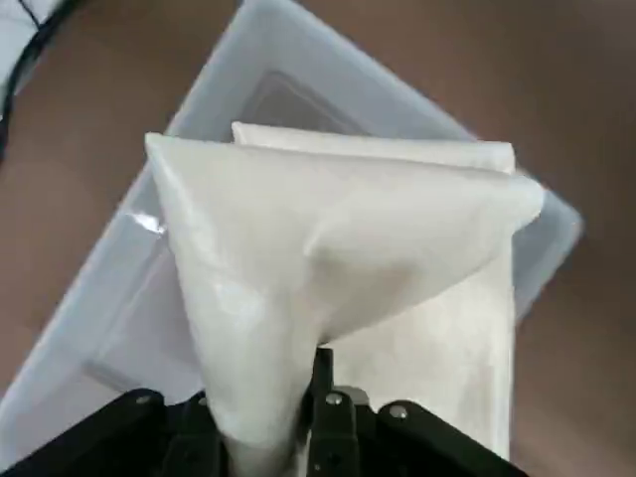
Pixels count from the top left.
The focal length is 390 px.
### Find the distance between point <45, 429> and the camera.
It's roughly 263 millimetres from the lens.

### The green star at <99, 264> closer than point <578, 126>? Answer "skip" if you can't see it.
skip

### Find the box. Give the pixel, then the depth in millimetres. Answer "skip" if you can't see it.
<328, 83>, 282 millimetres

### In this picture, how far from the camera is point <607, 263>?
About 351 millimetres.

